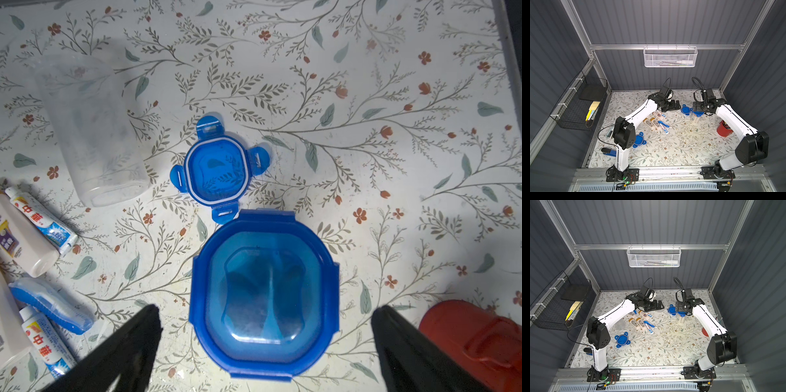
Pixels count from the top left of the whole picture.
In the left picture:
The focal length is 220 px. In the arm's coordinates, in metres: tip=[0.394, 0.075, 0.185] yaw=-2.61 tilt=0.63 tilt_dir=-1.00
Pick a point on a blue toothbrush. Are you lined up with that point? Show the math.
Blue toothbrush: pixel (50, 305)
Spot straight below the gripper: (272, 295)
Gap right in the image ~ -0.265 m
Gap up in the image ~ -0.047 m
Image right, in the arm's axes = (cos(yaw), sin(yaw)) = (cos(-2.61), sin(-2.61)) = (-0.862, -0.507)
Image up, in the arm's axes = (-sin(yaw), cos(yaw)) = (0.507, -0.862)
Move = gap right * image right + gap up * image up = -0.265 * (-0.862, -0.507) + (-0.047) * (0.507, -0.862) = (0.205, 0.175) m
New position = tip + move = (0.394, 0.075) + (0.205, 0.175) = (0.599, 0.250) m
Distance to move = sqrt(0.205**2 + 0.175**2) = 0.270 m
Lined up (within 0.02 m)? 0.270 >= 0.02, so no
